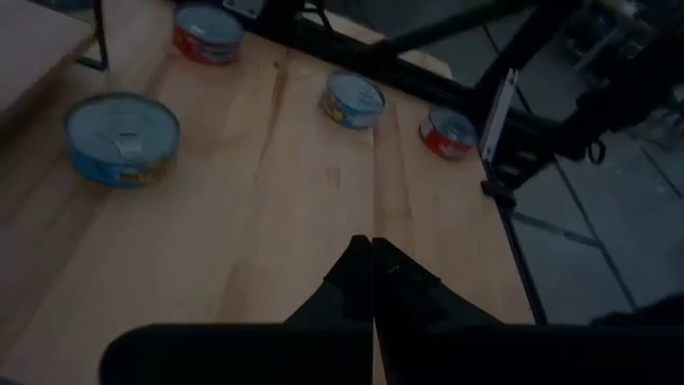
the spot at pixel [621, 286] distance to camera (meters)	2.05
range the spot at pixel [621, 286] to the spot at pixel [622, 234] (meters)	0.57
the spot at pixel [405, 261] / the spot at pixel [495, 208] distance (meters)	0.45
